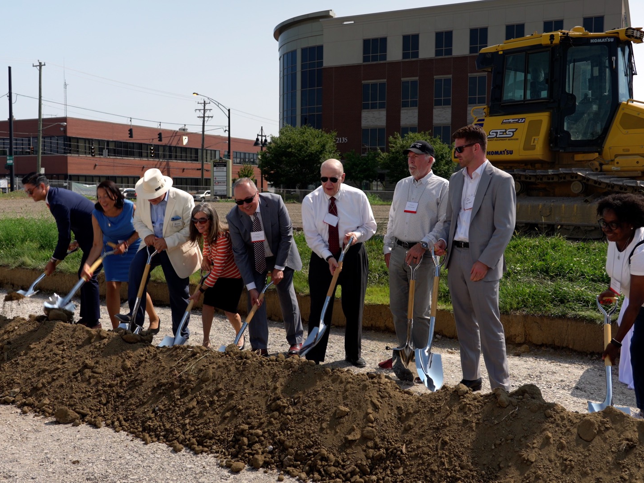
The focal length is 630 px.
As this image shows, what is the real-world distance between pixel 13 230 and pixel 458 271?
31.4 ft

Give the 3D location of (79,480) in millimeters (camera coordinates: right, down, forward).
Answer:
(-1328, 1314, 3432)

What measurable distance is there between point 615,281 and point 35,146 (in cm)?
6609

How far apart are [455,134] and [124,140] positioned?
67746 millimetres

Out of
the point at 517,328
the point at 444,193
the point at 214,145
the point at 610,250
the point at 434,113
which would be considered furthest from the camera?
the point at 214,145

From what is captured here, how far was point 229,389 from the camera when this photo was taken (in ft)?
13.9

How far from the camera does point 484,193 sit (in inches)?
178

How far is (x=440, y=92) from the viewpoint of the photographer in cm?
5037

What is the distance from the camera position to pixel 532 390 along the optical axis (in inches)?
143

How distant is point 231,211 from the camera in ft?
18.8

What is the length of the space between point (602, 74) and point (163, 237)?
27.4ft

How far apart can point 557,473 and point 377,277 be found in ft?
17.8

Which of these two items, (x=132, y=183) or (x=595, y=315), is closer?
(x=595, y=315)

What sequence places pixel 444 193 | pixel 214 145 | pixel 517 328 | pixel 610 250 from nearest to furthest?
1. pixel 610 250
2. pixel 444 193
3. pixel 517 328
4. pixel 214 145

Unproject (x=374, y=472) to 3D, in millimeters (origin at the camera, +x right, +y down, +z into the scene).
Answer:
(287, 1265, 3450)

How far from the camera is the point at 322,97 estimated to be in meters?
54.4

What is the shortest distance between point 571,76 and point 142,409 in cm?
950

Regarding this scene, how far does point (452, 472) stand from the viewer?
3.30 meters

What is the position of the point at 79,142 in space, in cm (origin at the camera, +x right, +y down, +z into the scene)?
(-2425, -990, 6252)

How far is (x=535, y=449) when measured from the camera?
3.26 meters

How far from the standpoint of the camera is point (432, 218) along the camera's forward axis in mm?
5253

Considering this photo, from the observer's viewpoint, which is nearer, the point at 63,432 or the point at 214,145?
the point at 63,432

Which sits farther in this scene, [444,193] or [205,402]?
[444,193]
